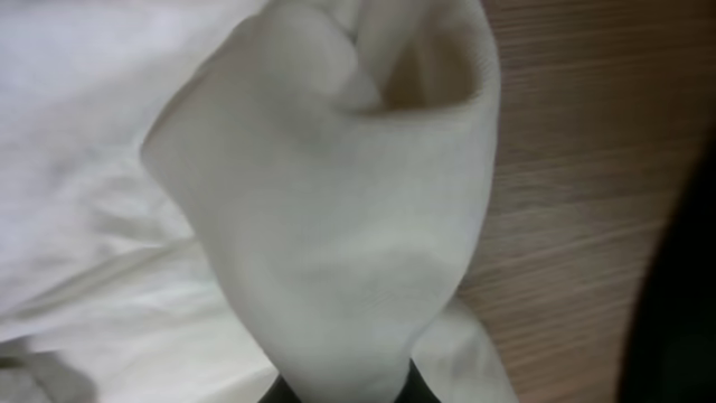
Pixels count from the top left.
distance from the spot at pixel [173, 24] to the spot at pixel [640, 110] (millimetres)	211
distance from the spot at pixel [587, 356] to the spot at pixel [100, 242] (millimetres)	281
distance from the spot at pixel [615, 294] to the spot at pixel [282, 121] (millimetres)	230
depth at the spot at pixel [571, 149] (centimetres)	17.7
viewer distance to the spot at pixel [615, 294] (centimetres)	22.0
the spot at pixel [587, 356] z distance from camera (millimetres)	235
